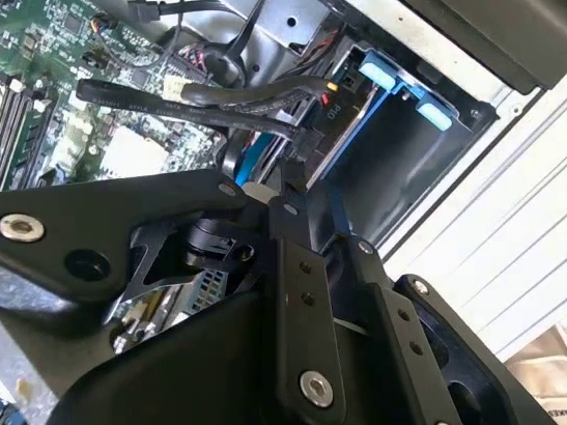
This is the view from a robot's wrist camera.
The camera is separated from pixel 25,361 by 2.4 in.
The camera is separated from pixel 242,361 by 2.8 in.
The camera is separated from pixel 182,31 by 12.2 in.
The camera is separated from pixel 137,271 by 3.5 in.
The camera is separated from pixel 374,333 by 3.4 in.
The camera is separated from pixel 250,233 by 4.2 in.
